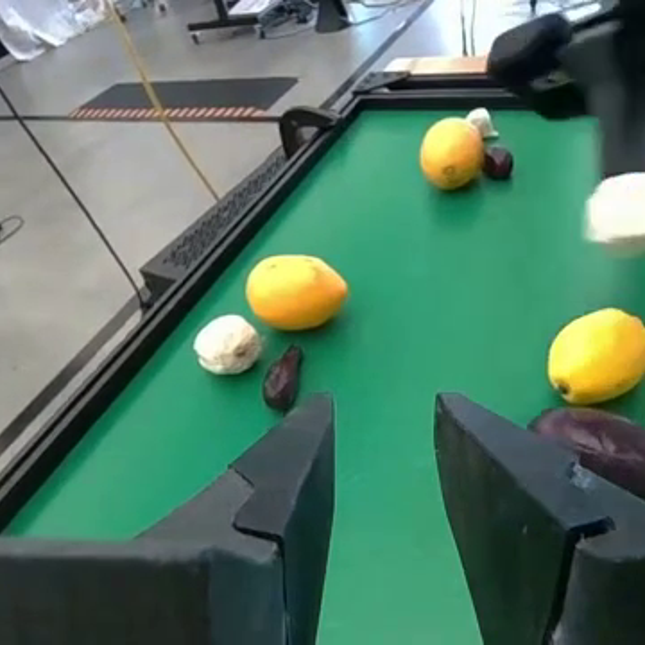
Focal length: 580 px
The side-to-side move that centers the gripper on the yellow lemon @ <597, 355> is 14.1 centimeters to the right.
Depth-wise, along the approach, the yellow lemon @ <597, 355> lies in front of the fingers by 20.9 centimeters.
